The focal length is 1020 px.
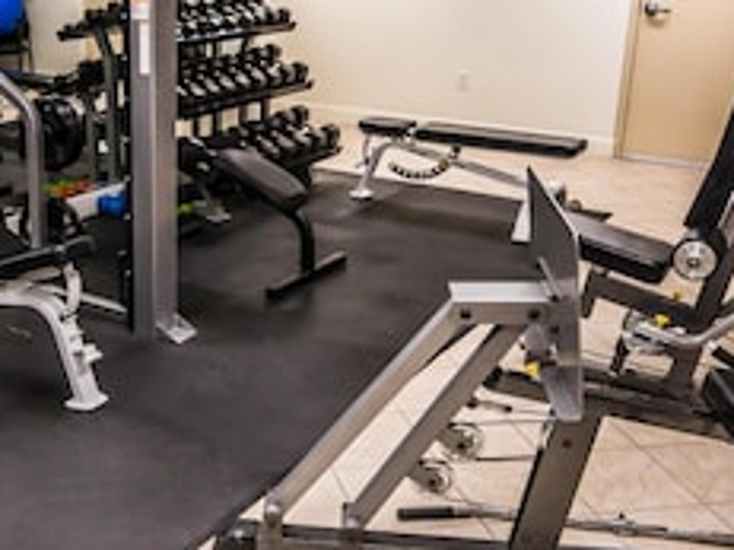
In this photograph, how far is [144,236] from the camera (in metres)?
3.71

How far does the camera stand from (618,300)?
391cm

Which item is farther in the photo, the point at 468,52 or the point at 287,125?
the point at 468,52

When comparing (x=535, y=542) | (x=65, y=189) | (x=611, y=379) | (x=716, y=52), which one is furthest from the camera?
(x=716, y=52)

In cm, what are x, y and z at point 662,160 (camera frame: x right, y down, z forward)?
(191, -78, 727)

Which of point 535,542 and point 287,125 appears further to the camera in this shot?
point 287,125

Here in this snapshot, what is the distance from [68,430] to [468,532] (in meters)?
1.25

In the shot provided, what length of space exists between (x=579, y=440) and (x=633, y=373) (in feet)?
5.08

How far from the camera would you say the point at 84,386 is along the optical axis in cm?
330

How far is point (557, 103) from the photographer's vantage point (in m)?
7.43

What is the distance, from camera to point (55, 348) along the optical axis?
3.69 m

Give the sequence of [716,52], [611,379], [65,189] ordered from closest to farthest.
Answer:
[611,379] → [65,189] → [716,52]

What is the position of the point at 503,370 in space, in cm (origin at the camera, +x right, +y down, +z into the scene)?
(41, 30, 343)

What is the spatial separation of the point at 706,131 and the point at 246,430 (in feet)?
15.8

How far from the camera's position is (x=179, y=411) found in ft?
10.9

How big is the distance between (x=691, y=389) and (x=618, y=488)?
710 millimetres

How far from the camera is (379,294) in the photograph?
4574 millimetres

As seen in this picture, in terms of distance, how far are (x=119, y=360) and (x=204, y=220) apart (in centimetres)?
179

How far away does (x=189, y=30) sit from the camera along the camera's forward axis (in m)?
5.16

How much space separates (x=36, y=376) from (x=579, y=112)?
4.91 m

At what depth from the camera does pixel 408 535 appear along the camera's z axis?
107 inches

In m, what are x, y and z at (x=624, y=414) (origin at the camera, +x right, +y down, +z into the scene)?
(0.59, 0.33, 2.61)
